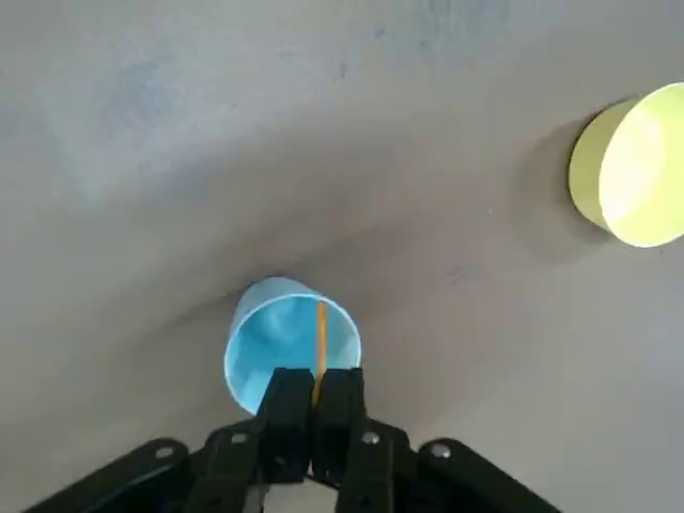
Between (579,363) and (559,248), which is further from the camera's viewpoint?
(579,363)

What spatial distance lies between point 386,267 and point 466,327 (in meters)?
0.10

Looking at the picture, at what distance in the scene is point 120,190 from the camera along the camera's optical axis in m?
0.26

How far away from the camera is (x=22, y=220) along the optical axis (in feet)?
0.82

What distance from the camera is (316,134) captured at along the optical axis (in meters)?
0.28

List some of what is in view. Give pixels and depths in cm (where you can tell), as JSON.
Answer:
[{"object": "blue IKEA cup", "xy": [288, 346], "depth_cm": 30.1}, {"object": "gray cup brush", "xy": [320, 342]}]

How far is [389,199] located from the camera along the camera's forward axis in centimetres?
30.3

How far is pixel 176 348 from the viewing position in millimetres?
295

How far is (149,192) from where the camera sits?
0.858ft

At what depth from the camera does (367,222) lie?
0.996 ft

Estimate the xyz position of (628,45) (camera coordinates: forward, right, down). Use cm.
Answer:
(31.6, 21.8, -16.6)

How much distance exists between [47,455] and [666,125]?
53.6cm

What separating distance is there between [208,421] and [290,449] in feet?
0.78

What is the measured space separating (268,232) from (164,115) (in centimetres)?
9.7

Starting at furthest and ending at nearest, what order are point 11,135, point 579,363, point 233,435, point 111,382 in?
point 579,363 → point 111,382 → point 11,135 → point 233,435

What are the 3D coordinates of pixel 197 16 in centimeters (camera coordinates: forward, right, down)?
(24.1, -8.7, -14.4)

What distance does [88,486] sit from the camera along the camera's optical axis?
0.280 ft

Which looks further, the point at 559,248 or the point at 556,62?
the point at 559,248
